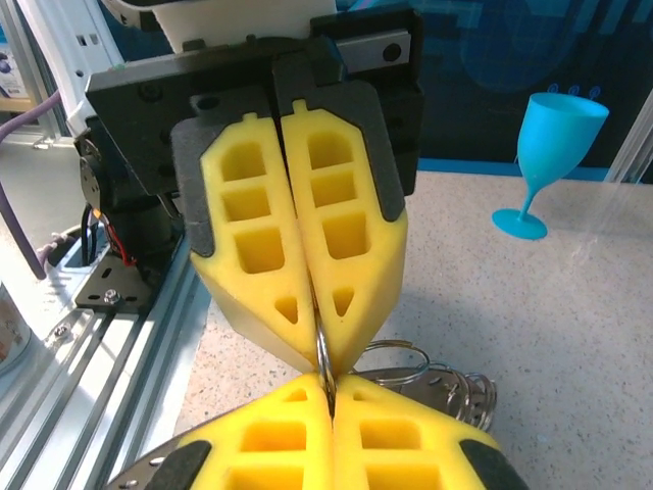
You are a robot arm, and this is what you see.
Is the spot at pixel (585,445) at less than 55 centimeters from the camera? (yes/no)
Yes.
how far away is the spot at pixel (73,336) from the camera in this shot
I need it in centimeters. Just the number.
34.9
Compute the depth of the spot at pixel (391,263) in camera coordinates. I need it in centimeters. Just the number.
9.3
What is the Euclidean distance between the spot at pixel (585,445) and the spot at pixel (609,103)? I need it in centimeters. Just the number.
62.3
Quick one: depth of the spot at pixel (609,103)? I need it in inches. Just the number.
26.9
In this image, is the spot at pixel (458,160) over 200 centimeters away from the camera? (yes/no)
No.
